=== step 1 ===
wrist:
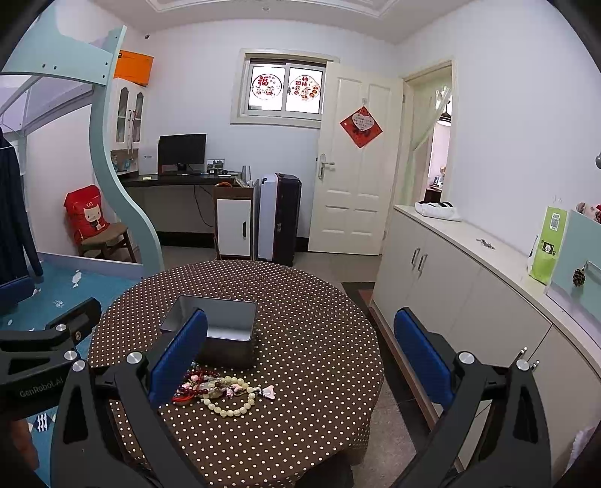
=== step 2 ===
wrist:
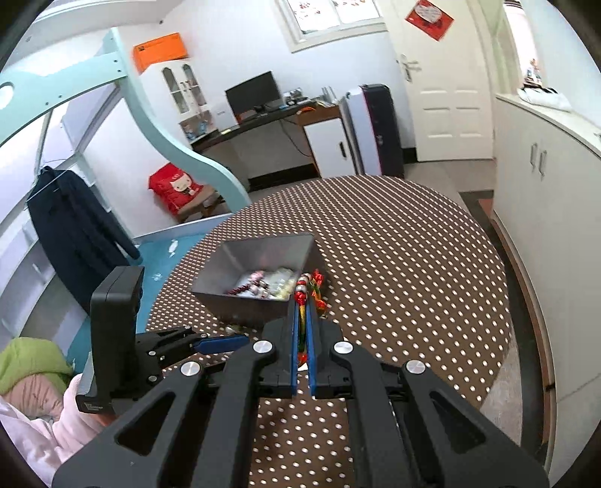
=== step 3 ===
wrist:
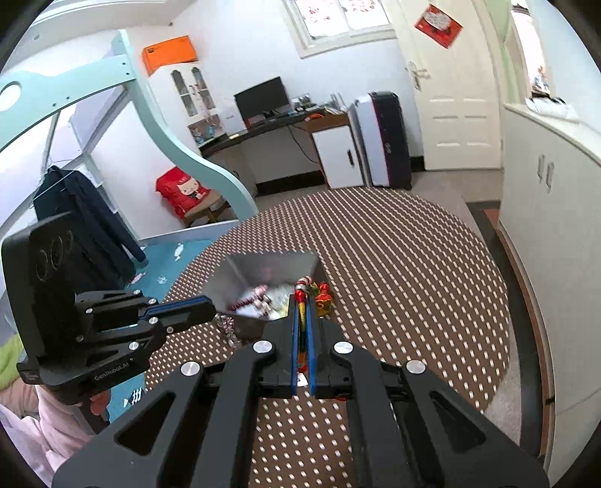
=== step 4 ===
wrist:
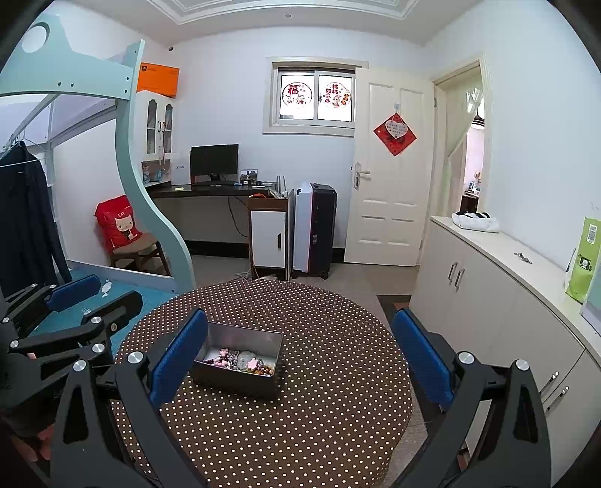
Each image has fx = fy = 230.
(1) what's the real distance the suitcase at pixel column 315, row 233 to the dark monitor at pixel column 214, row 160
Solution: 120.7 centimeters
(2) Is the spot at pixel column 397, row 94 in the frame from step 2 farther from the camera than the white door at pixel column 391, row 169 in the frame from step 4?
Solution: no
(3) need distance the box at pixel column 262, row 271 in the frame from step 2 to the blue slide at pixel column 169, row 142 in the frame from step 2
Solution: 81.1 centimeters
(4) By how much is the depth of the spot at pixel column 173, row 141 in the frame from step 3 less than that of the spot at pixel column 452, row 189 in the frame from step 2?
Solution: 63.5 centimeters
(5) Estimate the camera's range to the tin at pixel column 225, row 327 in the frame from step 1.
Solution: 38.3 centimeters
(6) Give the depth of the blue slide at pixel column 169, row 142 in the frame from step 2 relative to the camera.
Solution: 78.3 centimeters
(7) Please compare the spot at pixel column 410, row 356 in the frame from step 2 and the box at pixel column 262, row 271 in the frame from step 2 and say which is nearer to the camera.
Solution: the spot at pixel column 410, row 356 in the frame from step 2
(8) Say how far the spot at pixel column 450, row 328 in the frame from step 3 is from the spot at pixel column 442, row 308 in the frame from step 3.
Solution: 2.6 centimeters
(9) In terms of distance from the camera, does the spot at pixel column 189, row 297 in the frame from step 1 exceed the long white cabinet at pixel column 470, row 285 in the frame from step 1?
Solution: no
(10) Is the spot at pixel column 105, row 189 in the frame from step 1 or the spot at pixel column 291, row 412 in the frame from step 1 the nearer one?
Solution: the spot at pixel column 291, row 412 in the frame from step 1
